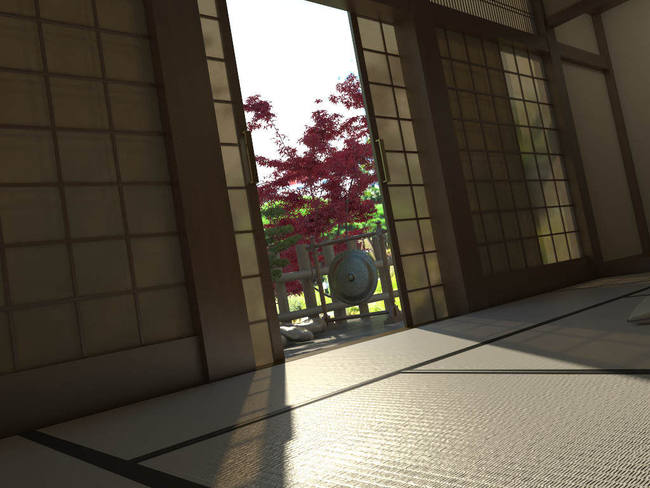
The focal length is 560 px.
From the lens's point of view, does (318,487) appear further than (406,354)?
No

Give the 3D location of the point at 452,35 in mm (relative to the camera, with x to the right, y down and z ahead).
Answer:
(1036, -1692, 4581)

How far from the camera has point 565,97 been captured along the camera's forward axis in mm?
5490

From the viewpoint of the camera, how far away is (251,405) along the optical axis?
1.83 metres

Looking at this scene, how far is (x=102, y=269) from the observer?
2486 mm

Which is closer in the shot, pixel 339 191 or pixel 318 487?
pixel 318 487

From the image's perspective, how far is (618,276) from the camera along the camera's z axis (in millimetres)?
5005

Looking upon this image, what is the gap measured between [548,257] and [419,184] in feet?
5.24

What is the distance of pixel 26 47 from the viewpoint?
244 centimetres

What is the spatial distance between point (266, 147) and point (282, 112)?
78cm

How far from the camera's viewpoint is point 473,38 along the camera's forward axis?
15.7 ft

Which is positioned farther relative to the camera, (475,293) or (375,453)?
(475,293)

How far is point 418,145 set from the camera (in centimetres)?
417

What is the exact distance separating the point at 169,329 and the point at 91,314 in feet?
1.20

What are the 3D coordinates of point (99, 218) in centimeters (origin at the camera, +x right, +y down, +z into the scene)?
(-101, -11, 252)

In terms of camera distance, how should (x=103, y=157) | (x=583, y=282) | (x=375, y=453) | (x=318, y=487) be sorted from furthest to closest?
(x=583, y=282), (x=103, y=157), (x=375, y=453), (x=318, y=487)

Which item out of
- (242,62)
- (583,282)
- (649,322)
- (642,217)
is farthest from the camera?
(242,62)

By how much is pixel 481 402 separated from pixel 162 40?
2.30 meters

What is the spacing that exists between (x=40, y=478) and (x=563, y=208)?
16.3 feet

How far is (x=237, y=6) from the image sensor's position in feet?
35.2

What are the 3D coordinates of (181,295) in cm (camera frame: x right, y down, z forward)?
(-69, 25, 270)

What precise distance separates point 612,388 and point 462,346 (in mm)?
1078

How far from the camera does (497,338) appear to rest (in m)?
2.40
